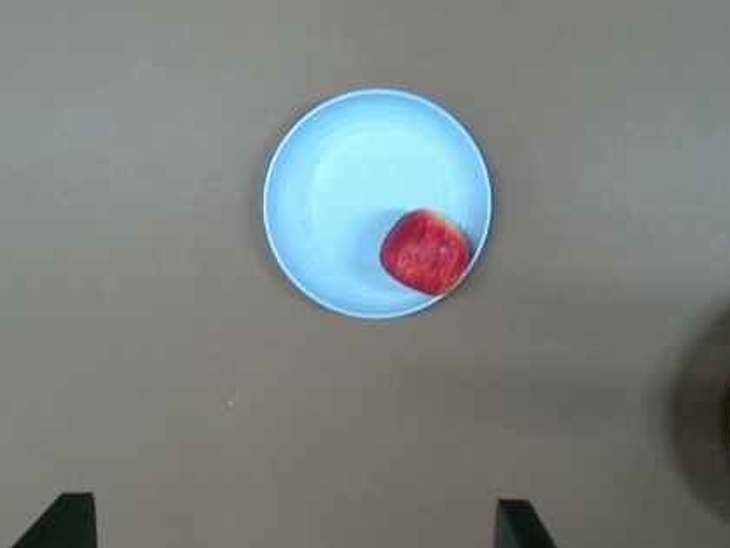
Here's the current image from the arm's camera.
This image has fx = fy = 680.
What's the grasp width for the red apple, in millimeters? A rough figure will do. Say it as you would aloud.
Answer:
seventy-three millimetres
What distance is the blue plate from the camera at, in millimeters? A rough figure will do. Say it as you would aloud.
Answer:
six hundred four millimetres
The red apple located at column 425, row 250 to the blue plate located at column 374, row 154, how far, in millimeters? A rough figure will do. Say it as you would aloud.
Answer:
one hundred three millimetres
